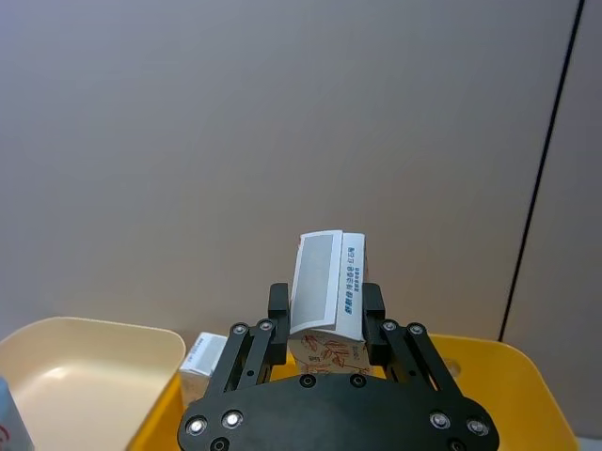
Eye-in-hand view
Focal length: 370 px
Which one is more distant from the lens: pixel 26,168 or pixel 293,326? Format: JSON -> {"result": "pixel 26,168"}
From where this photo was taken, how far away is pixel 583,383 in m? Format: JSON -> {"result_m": 0.400}
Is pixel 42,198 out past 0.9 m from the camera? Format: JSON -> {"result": false}
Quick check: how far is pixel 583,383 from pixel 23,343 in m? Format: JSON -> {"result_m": 0.688}
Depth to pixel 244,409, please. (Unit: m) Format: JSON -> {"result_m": 0.112}
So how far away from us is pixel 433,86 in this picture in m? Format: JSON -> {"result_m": 0.307}
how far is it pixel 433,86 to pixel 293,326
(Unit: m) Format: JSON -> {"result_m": 0.245}
